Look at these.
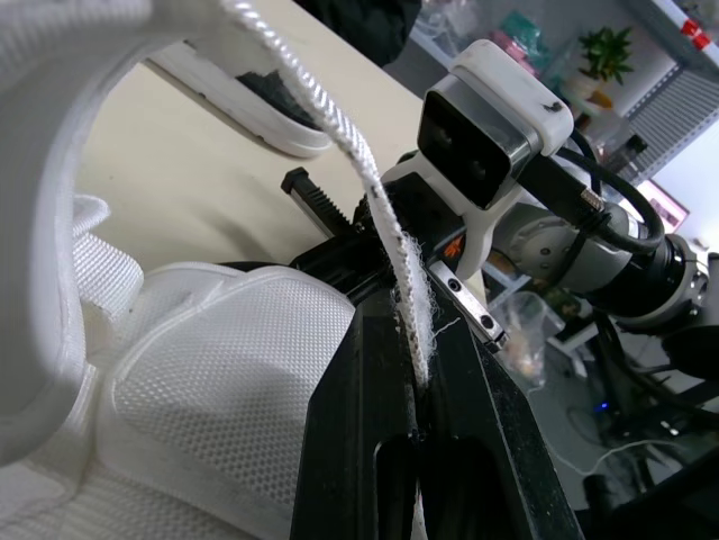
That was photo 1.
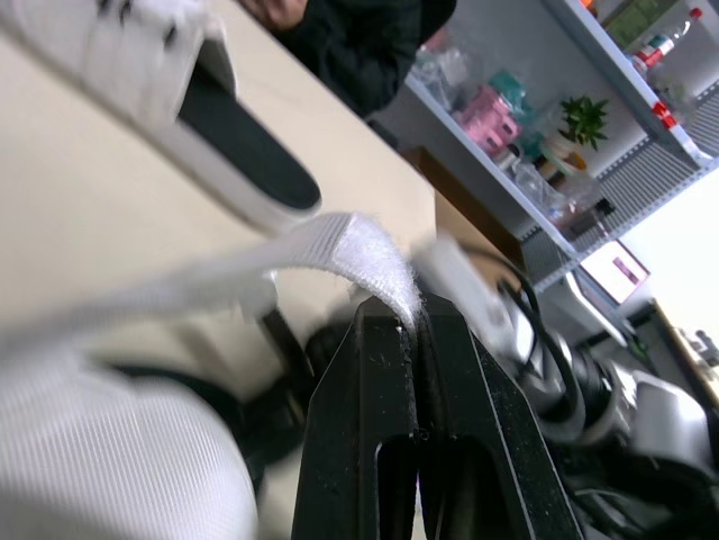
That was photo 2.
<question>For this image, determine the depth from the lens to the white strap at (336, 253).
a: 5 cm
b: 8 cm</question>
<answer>b: 8 cm</answer>
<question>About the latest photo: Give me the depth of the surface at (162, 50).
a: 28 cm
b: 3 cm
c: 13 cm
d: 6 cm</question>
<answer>a: 28 cm</answer>
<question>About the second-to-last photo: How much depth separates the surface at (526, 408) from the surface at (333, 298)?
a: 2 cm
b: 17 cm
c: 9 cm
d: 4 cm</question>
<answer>c: 9 cm</answer>
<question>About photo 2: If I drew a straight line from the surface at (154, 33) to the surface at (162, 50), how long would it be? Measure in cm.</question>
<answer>1 cm</answer>
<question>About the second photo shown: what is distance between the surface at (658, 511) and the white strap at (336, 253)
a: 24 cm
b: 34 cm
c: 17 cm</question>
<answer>b: 34 cm</answer>
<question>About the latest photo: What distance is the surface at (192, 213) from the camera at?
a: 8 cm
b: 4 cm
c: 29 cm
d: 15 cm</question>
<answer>c: 29 cm</answer>
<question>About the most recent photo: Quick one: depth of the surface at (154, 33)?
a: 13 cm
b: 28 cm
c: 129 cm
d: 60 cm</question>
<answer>b: 28 cm</answer>
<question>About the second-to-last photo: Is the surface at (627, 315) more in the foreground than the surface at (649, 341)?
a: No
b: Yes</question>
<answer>b: Yes</answer>
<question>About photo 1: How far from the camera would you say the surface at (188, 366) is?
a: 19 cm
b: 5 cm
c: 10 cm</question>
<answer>c: 10 cm</answer>
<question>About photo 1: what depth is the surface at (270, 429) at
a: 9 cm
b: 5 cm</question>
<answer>a: 9 cm</answer>
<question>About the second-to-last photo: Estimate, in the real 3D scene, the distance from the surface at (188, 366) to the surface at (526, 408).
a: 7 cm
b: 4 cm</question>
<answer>a: 7 cm</answer>
